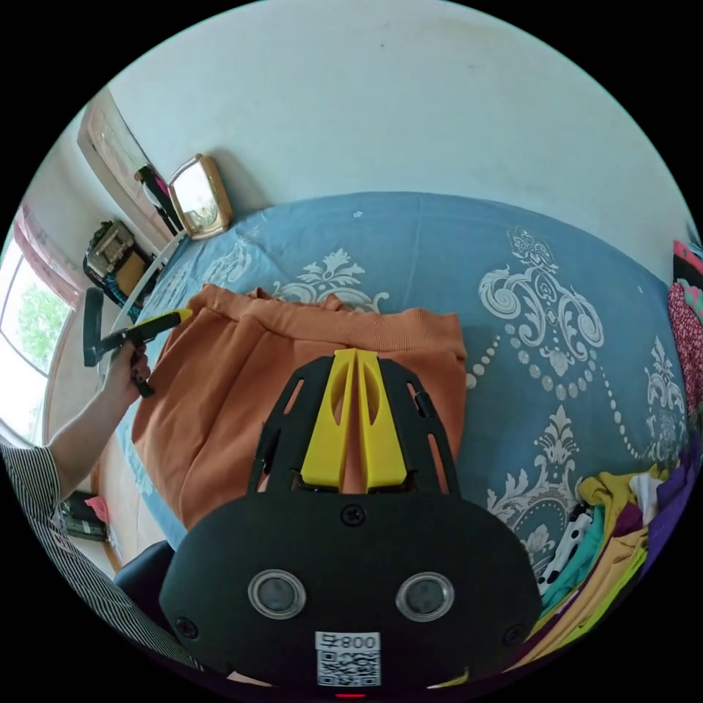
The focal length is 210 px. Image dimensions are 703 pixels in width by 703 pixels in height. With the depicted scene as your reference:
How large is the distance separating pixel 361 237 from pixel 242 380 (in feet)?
0.933

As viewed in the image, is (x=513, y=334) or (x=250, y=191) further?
(x=250, y=191)

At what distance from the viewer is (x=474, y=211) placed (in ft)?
0.922

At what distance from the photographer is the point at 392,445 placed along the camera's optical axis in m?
0.069

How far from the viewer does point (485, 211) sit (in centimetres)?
27.7

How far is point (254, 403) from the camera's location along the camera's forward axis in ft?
0.670

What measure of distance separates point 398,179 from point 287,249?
0.914ft

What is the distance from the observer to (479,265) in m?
0.236

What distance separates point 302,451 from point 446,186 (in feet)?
1.624

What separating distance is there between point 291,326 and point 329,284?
0.092 m

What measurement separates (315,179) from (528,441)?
0.634 meters

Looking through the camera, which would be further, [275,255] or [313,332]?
[275,255]

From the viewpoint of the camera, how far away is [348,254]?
303 mm

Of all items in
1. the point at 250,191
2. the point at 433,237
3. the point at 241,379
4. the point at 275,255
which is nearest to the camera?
the point at 241,379

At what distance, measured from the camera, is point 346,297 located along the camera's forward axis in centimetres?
26.7

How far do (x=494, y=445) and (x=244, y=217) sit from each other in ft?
2.680

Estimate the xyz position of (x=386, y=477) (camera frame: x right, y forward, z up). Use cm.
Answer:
(1.0, 6.0, -3.9)

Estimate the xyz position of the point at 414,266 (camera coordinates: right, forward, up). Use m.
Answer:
(0.082, 0.260, 0.124)

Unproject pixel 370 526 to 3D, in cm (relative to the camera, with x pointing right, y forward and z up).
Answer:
(0.4, 4.2, -4.3)

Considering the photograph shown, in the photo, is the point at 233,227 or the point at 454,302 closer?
the point at 454,302

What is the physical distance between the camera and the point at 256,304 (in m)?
0.259

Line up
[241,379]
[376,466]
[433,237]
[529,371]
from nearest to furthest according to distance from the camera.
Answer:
[376,466], [529,371], [241,379], [433,237]

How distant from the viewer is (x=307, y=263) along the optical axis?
0.321 meters
